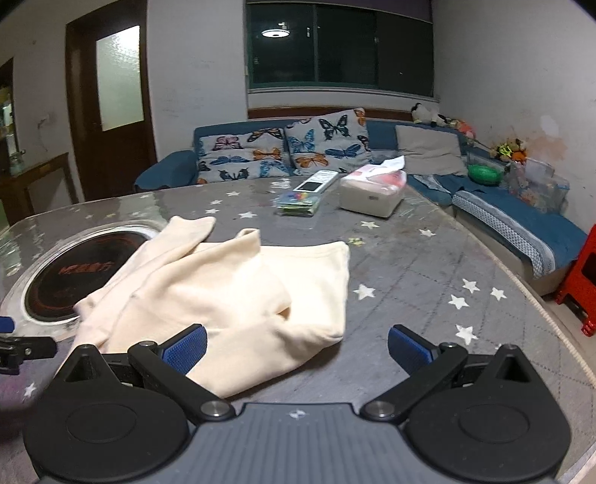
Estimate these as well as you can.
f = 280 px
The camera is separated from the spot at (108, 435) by 36mm.
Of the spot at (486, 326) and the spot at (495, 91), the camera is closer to the spot at (486, 326).
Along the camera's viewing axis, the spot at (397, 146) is 2076mm out.
